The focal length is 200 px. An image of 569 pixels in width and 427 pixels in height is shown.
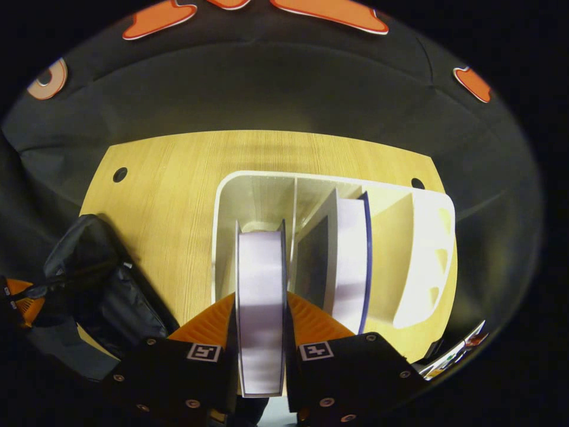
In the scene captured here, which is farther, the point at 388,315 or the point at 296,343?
the point at 388,315

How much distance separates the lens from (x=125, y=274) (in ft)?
0.85

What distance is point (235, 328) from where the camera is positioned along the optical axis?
0.294 ft

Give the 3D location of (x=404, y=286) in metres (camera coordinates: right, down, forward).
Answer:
(0.165, 0.105, 0.200)

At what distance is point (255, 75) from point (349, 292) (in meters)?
0.38

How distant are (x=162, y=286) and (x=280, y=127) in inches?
19.88

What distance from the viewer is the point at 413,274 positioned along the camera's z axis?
8.14 inches

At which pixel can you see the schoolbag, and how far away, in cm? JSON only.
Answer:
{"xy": [105, 297], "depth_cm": 24.4}

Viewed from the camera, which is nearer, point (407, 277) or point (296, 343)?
point (296, 343)

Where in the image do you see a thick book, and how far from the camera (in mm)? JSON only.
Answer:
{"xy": [260, 297], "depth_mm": 118}

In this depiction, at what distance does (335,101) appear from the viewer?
0.32 meters

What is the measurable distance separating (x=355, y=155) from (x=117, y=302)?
0.68 meters

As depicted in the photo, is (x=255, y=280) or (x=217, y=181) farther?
(x=217, y=181)

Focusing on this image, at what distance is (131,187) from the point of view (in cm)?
38.8

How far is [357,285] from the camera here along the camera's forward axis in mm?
124

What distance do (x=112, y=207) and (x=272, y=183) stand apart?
0.47 m

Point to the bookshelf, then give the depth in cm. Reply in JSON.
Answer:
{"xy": [230, 195], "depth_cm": 22.4}

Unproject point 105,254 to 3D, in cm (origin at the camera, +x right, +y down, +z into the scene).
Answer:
(-37.5, 9.8, 26.1)

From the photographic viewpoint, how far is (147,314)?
24.5 centimetres

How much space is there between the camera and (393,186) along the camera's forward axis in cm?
21.6
